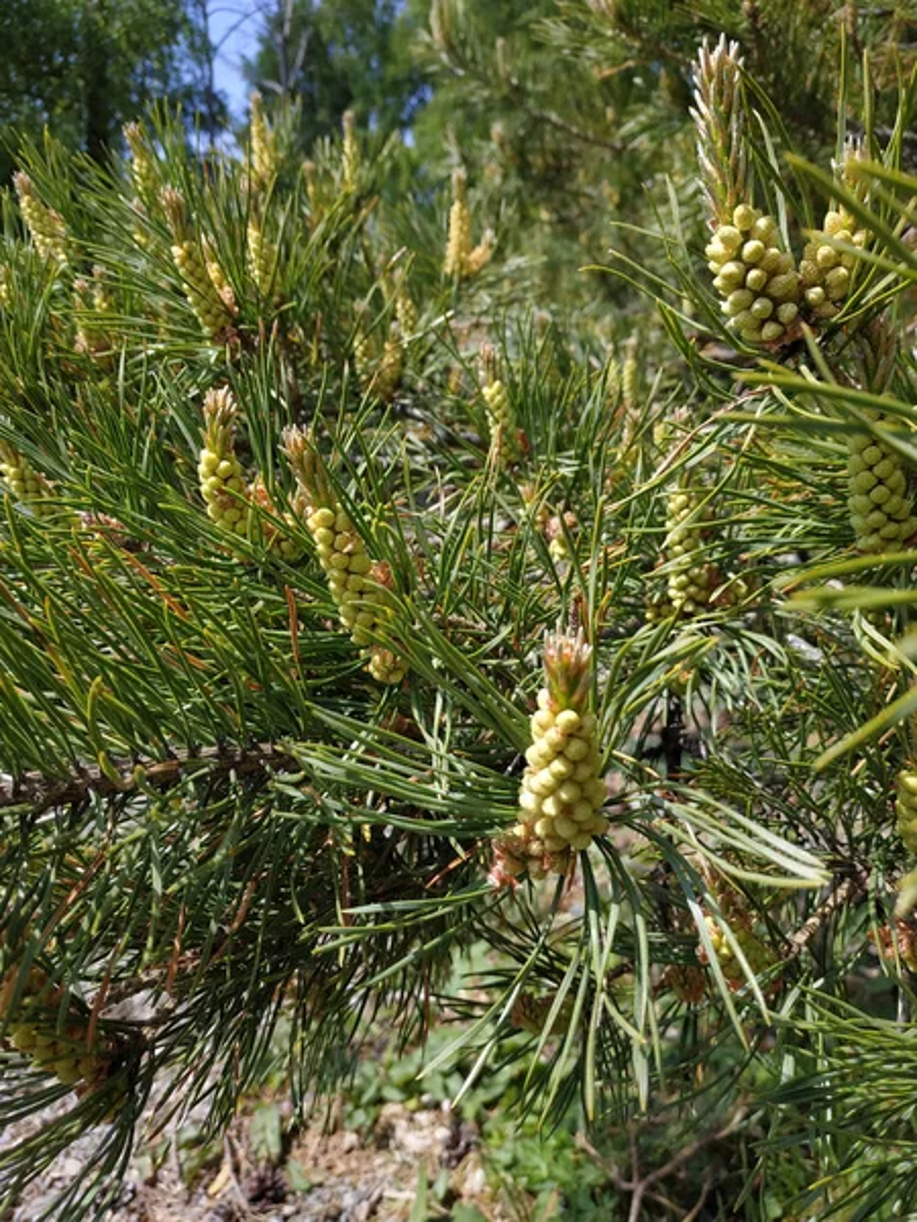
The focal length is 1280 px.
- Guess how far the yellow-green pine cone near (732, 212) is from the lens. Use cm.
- 28.3 centimeters.
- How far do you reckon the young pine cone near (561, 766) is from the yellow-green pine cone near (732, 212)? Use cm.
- 12.8 centimeters.
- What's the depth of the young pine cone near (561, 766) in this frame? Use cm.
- 25.9 centimeters.
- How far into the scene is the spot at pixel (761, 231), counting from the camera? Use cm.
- 28.1 centimeters.
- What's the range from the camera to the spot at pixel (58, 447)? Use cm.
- 37.1 centimeters.
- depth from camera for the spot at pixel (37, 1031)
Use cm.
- 31.5 centimeters.
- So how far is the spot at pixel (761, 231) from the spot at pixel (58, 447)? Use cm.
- 20.7 centimeters.
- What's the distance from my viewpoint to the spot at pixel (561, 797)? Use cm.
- 26.3 centimeters.
